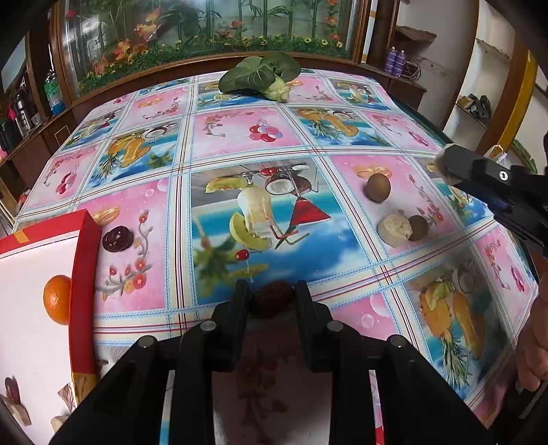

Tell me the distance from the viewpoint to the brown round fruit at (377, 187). 16.6 cm
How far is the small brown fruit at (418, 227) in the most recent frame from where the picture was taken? 14.7 cm
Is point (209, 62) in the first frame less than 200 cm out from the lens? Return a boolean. true
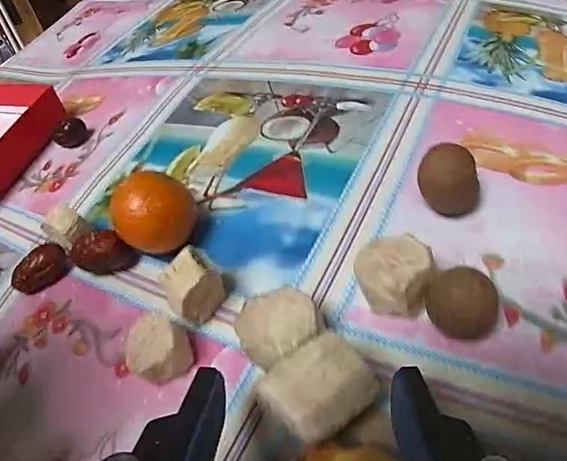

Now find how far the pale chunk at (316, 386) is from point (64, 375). 10.6 cm
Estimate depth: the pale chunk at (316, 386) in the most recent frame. 11.3 cm
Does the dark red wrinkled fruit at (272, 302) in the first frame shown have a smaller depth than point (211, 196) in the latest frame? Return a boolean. true
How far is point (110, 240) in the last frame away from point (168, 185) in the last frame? 3.5 cm
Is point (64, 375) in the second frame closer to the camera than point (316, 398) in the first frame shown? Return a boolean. false
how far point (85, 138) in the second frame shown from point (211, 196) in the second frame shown 12.4 cm
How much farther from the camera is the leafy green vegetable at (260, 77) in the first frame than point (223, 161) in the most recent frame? 5.9 cm
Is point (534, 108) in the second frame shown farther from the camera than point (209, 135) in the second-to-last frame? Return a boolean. false
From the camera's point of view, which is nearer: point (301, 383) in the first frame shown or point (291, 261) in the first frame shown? point (301, 383) in the first frame shown
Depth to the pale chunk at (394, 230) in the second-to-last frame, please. 14.6 cm
